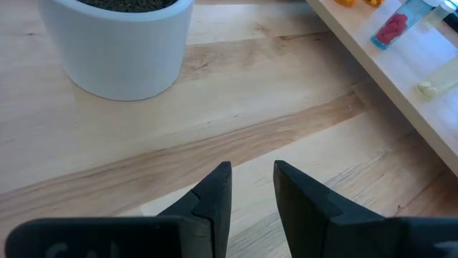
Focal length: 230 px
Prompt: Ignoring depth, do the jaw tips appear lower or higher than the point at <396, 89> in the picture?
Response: The jaw tips are lower in the picture.

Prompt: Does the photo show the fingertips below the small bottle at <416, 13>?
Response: Yes.

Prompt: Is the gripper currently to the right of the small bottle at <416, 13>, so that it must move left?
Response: No

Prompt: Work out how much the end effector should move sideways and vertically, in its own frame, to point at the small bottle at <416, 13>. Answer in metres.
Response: It's 0.173 m to the right and 0.088 m up.

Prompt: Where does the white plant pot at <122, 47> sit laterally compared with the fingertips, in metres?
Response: From here, 0.073 m to the left.

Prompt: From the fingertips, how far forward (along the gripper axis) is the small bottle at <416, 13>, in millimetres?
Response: Roughly 159 mm.

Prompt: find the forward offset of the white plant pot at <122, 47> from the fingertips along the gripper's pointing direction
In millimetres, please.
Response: Approx. 44 mm.

